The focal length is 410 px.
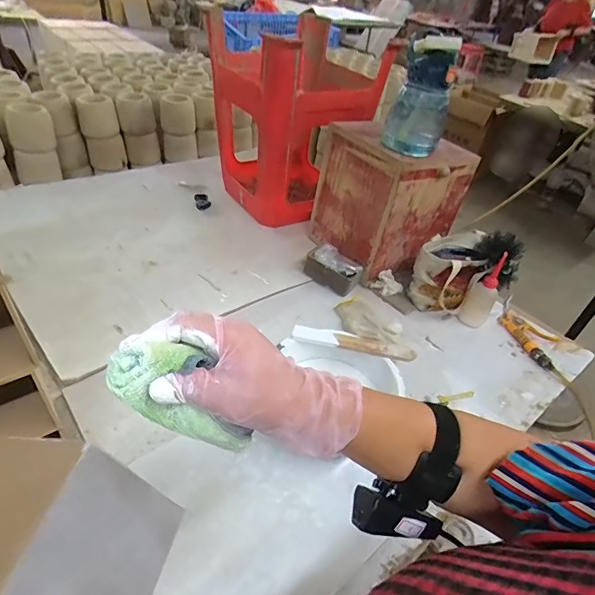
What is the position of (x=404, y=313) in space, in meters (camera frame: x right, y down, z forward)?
(0.242, 0.036, 0.939)

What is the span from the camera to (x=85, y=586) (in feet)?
0.79

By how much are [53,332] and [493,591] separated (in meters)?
0.78

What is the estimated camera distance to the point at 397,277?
1012 mm

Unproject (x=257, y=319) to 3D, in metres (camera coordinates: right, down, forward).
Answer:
(-0.083, 0.045, 0.859)

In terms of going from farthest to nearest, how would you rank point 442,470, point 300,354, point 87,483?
point 300,354 > point 442,470 > point 87,483

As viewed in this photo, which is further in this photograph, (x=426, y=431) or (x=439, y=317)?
(x=439, y=317)

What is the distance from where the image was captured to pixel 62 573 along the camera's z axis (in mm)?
231

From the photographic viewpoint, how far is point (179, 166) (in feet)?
4.42

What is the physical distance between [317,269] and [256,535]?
0.56 metres

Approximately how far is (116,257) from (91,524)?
2.664 ft

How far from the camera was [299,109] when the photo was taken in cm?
112.3

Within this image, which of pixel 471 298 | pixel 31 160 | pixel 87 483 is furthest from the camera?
pixel 31 160

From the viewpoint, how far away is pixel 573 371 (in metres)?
0.86

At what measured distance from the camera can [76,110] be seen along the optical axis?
61.32 inches

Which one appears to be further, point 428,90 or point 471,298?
point 471,298

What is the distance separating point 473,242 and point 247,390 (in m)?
0.84

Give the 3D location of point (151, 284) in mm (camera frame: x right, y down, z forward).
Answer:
(-315, -27, 891)

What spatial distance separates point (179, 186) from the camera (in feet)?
4.22

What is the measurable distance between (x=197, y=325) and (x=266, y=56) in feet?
2.60

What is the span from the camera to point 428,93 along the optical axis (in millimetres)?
802

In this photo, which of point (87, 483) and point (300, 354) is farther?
point (300, 354)

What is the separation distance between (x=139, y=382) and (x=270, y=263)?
0.80 m
